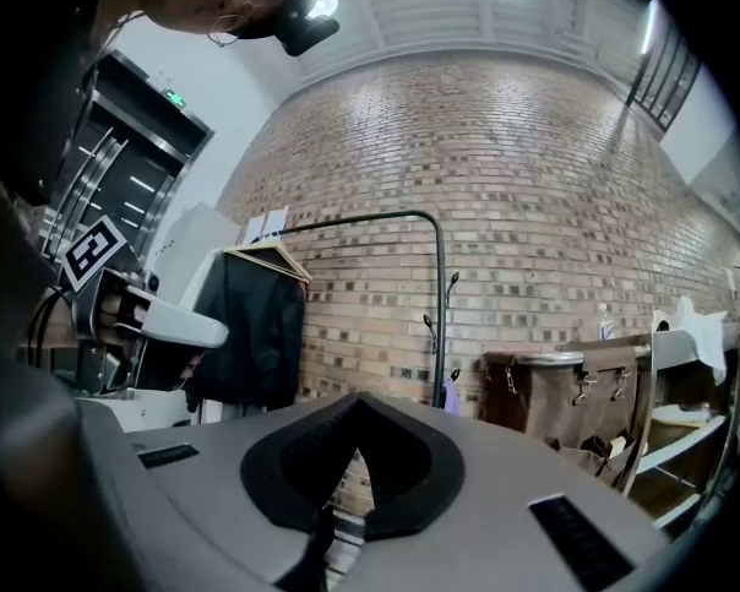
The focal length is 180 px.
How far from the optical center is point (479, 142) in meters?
0.905

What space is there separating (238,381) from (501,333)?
1.090 metres

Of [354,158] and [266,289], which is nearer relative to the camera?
[266,289]

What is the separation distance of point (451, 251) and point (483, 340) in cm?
40.4

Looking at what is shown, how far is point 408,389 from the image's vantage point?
70.6 centimetres

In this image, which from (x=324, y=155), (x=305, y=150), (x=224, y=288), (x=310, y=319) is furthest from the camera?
(x=305, y=150)

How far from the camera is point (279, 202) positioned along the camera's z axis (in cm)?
130.2

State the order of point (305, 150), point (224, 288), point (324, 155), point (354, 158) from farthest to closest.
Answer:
point (305, 150) > point (324, 155) > point (354, 158) > point (224, 288)

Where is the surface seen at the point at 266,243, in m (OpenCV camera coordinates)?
(-0.501, -0.259, 0.810)

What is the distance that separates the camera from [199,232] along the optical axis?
3.479ft

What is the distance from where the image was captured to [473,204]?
0.822 m

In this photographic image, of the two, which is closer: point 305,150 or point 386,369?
point 386,369

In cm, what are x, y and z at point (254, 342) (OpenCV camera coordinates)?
(-49.7, 20.1, 70.4)

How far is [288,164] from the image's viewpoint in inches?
57.32

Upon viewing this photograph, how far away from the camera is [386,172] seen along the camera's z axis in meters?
1.042

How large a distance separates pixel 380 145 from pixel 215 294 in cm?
140.4

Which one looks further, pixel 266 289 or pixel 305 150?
pixel 305 150

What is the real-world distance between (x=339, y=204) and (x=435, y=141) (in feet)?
2.569

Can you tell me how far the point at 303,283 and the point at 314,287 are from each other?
6.4cm

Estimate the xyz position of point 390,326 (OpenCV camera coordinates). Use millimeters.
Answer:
(88, 133, 798)

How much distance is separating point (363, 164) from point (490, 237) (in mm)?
943

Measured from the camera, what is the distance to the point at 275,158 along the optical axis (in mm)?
1612

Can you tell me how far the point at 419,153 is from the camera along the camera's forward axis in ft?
3.317
